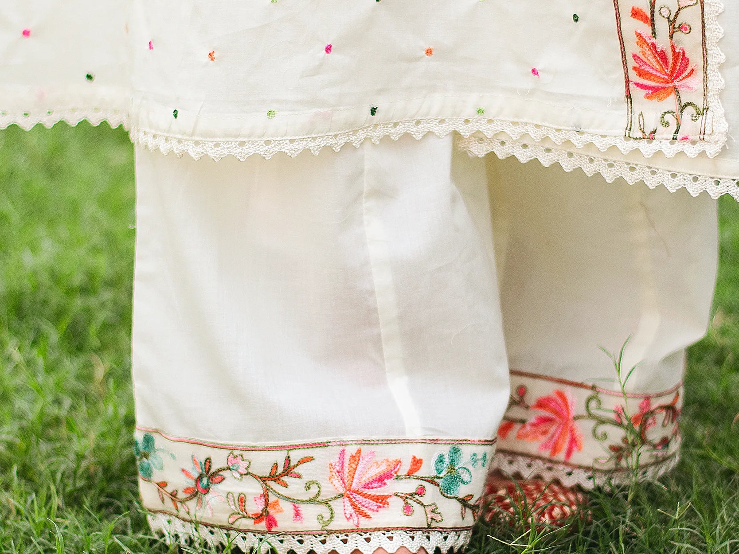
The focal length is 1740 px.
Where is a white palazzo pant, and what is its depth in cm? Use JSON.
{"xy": [402, 337], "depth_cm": 92.5}
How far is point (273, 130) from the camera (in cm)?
86.5
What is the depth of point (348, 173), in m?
0.897
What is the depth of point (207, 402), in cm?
93.6
